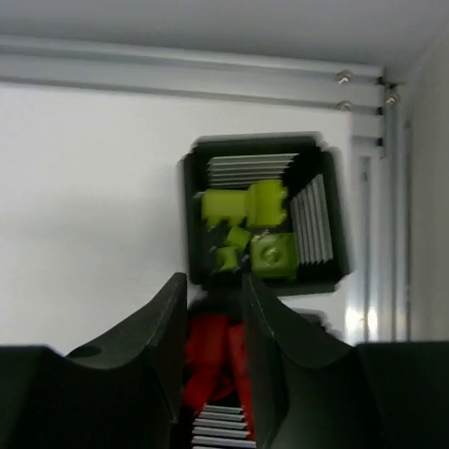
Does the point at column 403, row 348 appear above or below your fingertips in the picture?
Below.
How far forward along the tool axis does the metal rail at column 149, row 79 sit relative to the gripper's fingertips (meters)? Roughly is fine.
About 0.22 m.
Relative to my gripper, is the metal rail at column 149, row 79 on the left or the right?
Left.
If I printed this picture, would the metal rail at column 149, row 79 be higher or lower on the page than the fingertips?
Higher.
